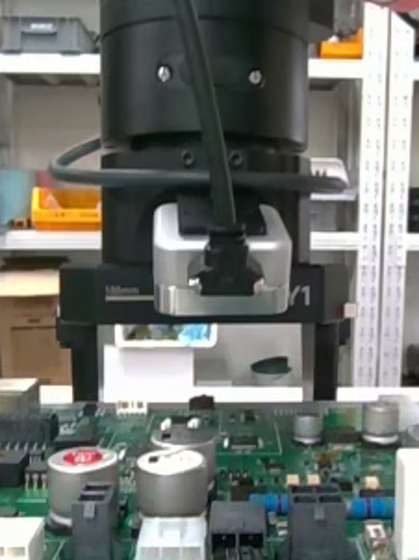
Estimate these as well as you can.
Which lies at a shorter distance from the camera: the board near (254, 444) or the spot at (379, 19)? Should be the board near (254, 444).
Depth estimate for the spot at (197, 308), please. Close to 212 millimeters.
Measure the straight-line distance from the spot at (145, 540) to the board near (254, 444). 95 millimeters
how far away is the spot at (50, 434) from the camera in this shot It's about 242 millimeters away.
